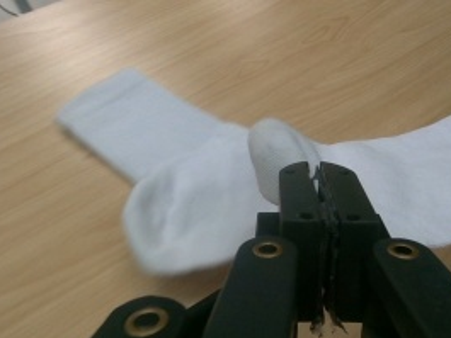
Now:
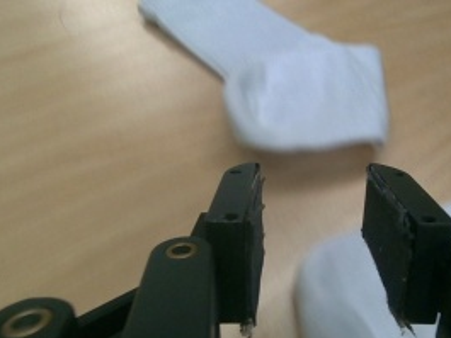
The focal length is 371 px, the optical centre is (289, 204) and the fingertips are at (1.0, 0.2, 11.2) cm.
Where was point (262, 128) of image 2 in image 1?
[163, 248]
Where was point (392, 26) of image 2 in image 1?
[307, 100]
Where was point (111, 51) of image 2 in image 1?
[26, 168]
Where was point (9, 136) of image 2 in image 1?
out of view
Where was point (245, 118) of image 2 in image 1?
[144, 240]
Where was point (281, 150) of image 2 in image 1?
[179, 272]
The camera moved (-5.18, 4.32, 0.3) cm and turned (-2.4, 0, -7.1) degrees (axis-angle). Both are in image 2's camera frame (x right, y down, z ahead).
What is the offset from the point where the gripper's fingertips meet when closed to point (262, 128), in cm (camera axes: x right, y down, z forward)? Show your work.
Same point in image 1: (163, 248)
Lens distortion: small
Without the rotation = (163, 248) rotated by (2.4, 0, 7.1) degrees = (160, 217)
Shift in x = 160 - 262 = -102 px
Pixels from centre = 160 - 289 = -129 px
Depth = (focal length × move right - pixels from centre × move ahead) / shift = (371 × (-5.18) - (-129) × 0.3) / (-102) = (-1921.78 - (-38.7)) / (-102) = -1883.08 / (-102) = 18.5 cm
Right of the camera = (x - centre x) × depth / focal length = (262 - 289) × 18.5 / 371 = -1.3 cm
Down from the camera = (y - centre y) × depth / focal length = (128 - 204) × 18.5 / 371 = -3.8 cm
Offset = (right, down, depth) - fingertips = (-1.3, -3.8, 18.5) - (1.0, 0.2, 11.2) = (-2.3, -4.0, 7.3) cm
Is that point where the fingertips would close? no
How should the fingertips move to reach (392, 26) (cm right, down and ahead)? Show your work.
Same point in image 1: (307, 100)
Lens distortion: small
Without the rotation = (307, 100) rotated by (2.4, 0, 7.1) degrees = (321, 86)
Shift in x = 321 - 392 = -71 px
Pixels from centre = 321 - 289 = 32 px
Depth = (focal length × move right - pixels from centre × move ahead) / shift = (371 × (-5.18) - 32 × 0.3) / (-71) = (-1921.78 - 9.6) / (-71) = -1931.38 / (-71) = 27.2 cm
Right of the camera ≈ 7.6 cm
Down from the camera ≈ -13.2 cm
Offset = (right, down, depth) - fingertips = (7.6, -13.2, 27.2) - (1.0, 0.2, 11.2) = (6.6, -13.4, 16.0) cm
Is that point where the fingertips would close? no
